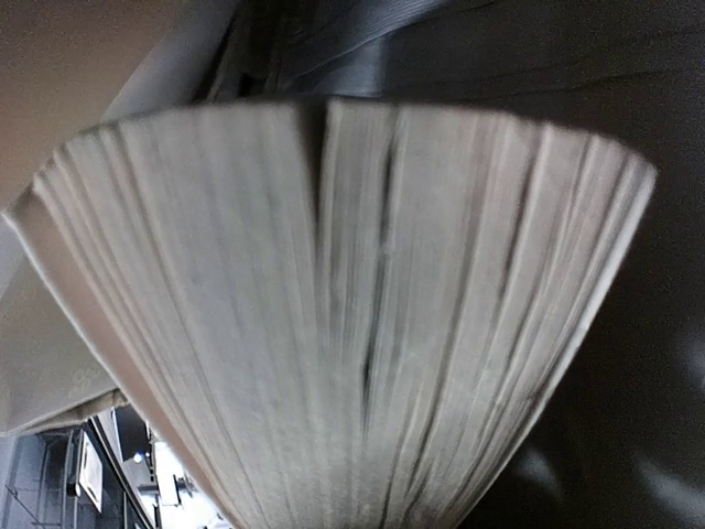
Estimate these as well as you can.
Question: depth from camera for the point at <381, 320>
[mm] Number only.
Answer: 53

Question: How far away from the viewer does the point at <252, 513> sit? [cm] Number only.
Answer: 6.2

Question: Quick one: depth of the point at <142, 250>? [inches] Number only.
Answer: 1.9

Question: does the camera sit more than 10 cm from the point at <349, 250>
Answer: no

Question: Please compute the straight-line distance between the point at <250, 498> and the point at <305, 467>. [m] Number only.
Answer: 0.014

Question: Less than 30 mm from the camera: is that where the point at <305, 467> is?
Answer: no

